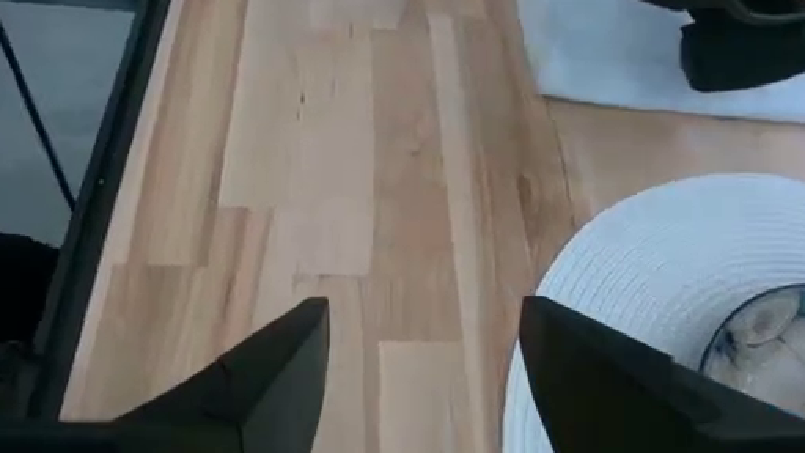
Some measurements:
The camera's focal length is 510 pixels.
For the tool to point directly at the speckled bowl at pixel <790, 353>, does it move up or down in the camera picture? Reply in plain English.
In the gripper's camera frame, the direction toward the speckled bowl at pixel <790, 353> is down.
From this vantage point, how far off is the speckled bowl at pixel <790, 353>? Reply in plain English.
The speckled bowl at pixel <790, 353> is at a depth of 10.4 inches.
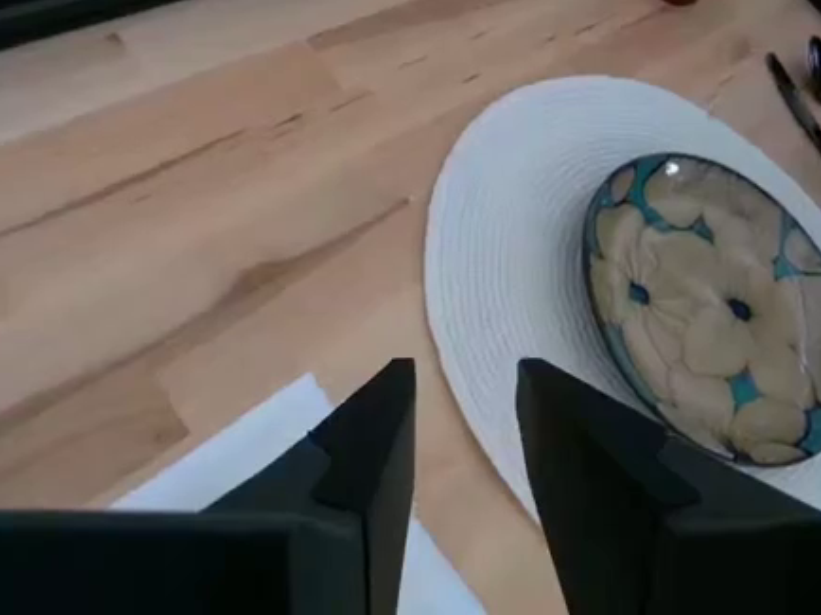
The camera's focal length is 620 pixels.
From this vantage point, how far off is the speckled bowl at pixel <716, 296>? Reply in plain English.
The speckled bowl at pixel <716, 296> is at a depth of 16.5 inches.
